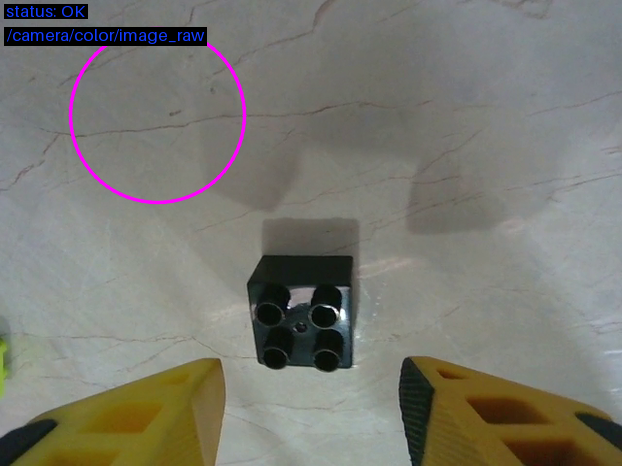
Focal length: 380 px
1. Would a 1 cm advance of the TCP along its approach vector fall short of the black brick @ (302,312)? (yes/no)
Yes
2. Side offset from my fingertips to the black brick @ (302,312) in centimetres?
Left by 0.3 cm
